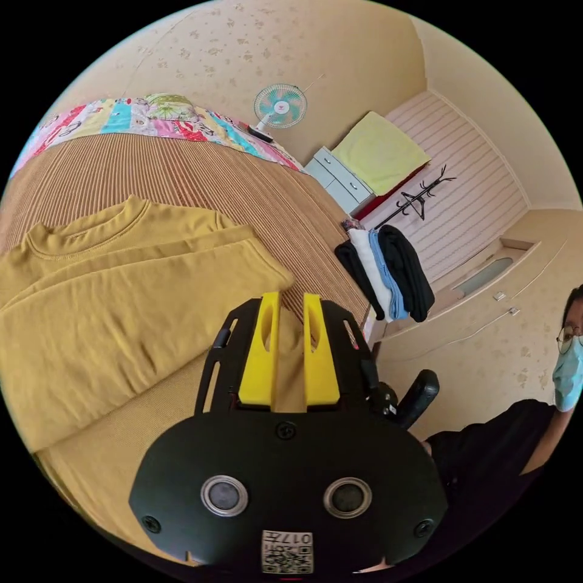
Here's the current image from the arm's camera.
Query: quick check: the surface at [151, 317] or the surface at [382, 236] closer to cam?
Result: the surface at [151, 317]
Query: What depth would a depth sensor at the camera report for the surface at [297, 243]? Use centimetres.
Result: 54.0 cm
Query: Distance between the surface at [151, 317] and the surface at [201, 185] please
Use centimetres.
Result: 42.6 cm
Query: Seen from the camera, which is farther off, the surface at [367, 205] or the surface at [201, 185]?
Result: the surface at [367, 205]
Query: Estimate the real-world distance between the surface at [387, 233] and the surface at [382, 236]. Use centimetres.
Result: 2.5 cm
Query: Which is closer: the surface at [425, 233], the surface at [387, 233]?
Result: the surface at [387, 233]
